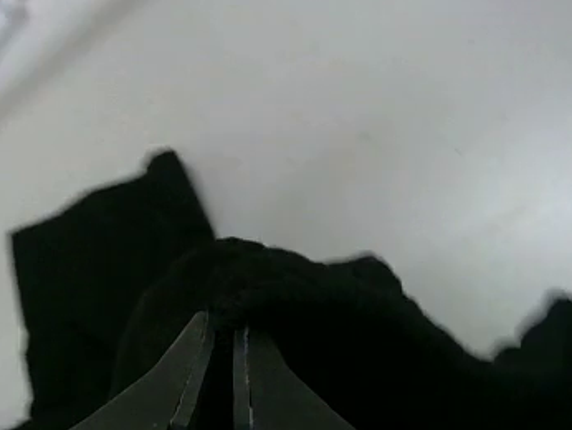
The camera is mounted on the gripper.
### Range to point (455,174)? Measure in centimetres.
Its depth is about 44.8 centimetres.

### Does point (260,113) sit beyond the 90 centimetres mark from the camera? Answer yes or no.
No

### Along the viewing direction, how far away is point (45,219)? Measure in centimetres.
Roughly 56.7 centimetres.

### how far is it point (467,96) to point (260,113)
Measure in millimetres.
It's about 157 millimetres.

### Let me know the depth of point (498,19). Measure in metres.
About 0.464 metres from the camera.

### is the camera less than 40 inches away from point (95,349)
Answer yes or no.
Yes

